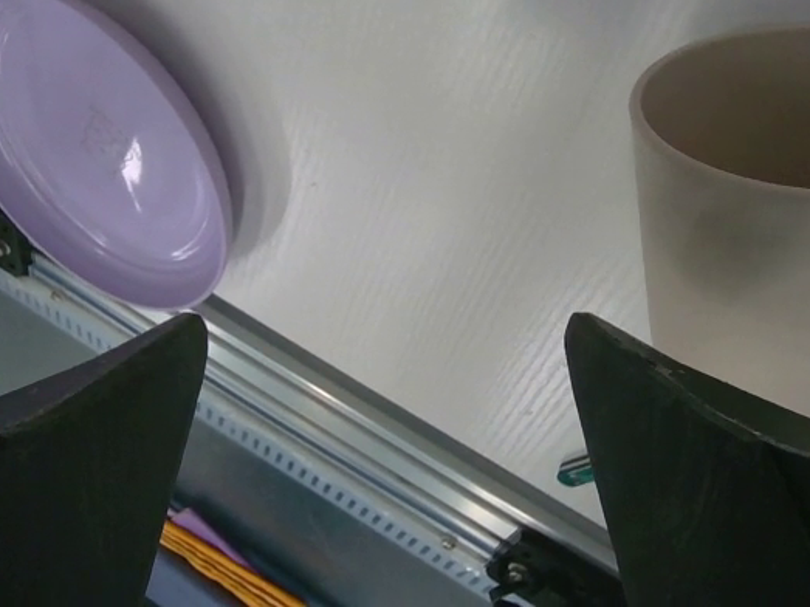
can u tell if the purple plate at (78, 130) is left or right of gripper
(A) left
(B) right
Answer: A
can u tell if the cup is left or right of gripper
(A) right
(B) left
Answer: A
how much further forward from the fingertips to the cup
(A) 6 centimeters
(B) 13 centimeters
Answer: A
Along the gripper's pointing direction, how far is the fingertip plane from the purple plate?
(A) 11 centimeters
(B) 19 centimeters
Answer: B
